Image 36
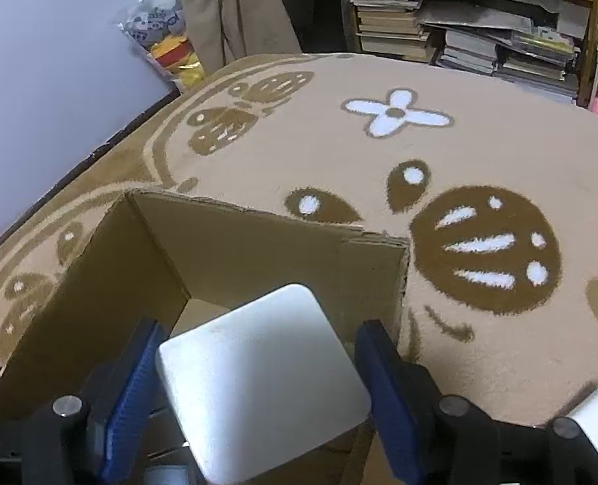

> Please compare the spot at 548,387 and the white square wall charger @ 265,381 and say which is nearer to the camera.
The white square wall charger @ 265,381 is closer.
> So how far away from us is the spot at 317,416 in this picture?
That's 3.8 inches.
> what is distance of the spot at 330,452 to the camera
Somewhere near 8.0 inches.
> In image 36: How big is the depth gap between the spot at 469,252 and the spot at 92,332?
Something like 3.3 inches.
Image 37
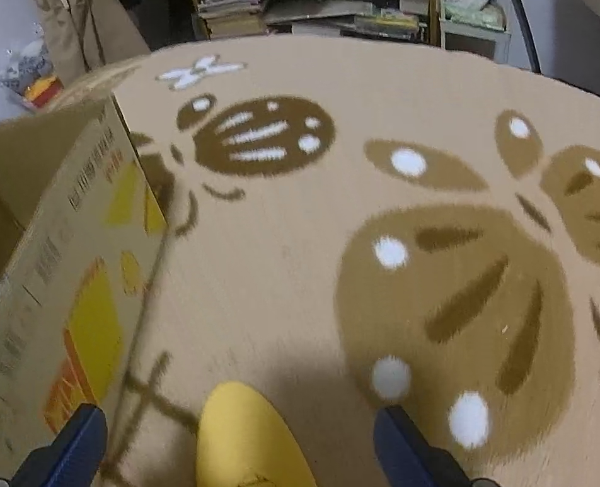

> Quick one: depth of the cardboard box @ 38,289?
I'd estimate 4.8 inches.
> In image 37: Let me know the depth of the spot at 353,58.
Close to 15.9 inches.
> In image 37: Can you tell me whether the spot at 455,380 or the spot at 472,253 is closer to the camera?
That's the spot at 455,380.
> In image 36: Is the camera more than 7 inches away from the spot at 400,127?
Yes.
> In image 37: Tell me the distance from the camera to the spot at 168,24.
The camera is 43.5 inches from the spot at 168,24.
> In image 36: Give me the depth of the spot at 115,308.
Estimated at 7.9 inches.
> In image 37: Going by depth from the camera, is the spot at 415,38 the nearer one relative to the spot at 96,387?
No.
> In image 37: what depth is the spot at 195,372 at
Estimated at 7.5 inches.
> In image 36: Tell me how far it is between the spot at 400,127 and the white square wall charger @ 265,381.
Close to 12.7 inches.
